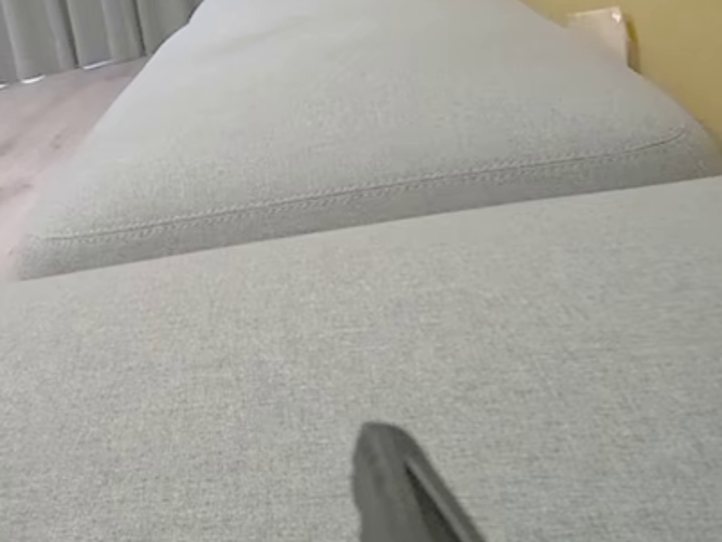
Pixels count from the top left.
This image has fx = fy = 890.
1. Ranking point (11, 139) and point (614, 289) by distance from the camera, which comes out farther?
point (11, 139)
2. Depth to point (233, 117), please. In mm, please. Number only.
810
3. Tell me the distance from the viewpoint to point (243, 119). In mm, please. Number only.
804
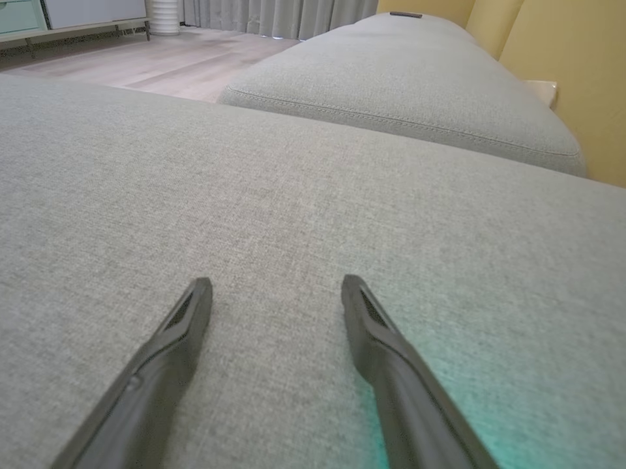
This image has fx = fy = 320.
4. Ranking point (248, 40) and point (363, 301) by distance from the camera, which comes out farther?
point (248, 40)
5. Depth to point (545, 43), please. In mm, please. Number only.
862
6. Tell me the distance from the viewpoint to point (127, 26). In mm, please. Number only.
2675
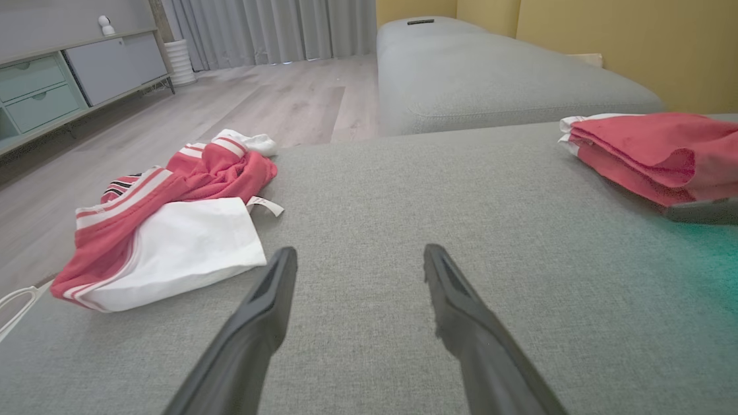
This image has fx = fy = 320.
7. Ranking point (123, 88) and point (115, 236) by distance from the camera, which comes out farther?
point (123, 88)
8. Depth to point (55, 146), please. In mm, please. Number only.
1822
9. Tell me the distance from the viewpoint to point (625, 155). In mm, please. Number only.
267
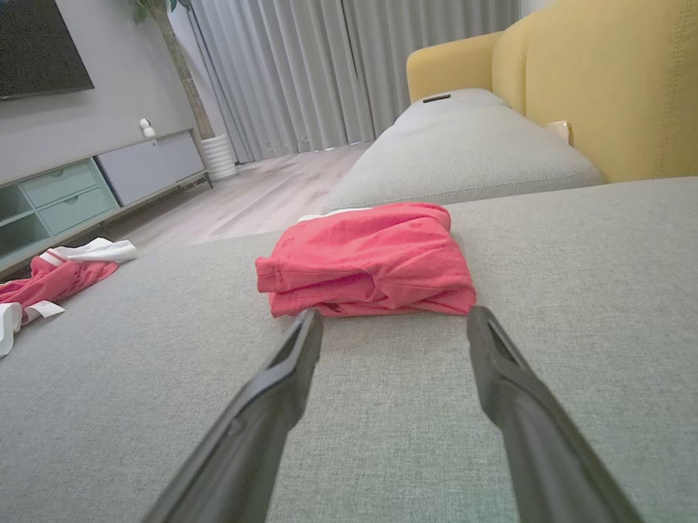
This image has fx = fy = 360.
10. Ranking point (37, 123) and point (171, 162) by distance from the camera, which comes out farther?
point (171, 162)
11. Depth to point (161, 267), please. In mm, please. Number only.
500
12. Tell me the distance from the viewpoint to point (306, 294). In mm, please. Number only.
262
